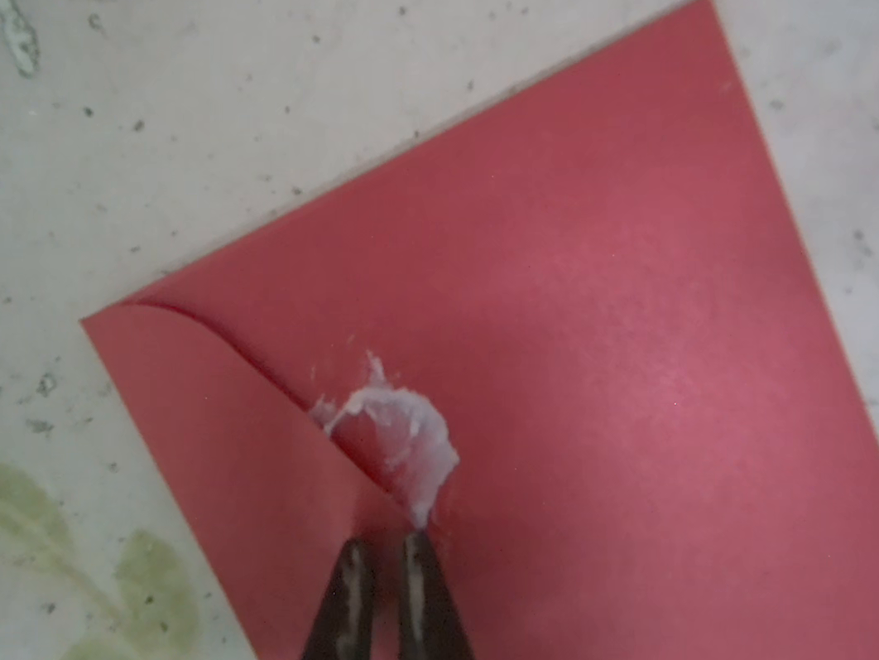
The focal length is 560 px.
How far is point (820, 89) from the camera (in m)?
0.084
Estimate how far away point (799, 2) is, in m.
0.083
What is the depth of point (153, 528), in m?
0.101
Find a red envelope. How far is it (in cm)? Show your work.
Pixel: (564, 265)
Edge pixels: (213, 566), (832, 329)
Apparent size = √((832 - 213)² + (566 - 329)²) = 663 px
Real size ≈ 11.0 cm
Distance = focal length × real size / apparent size = 560 × 11.0 / 663 = 9.3 cm
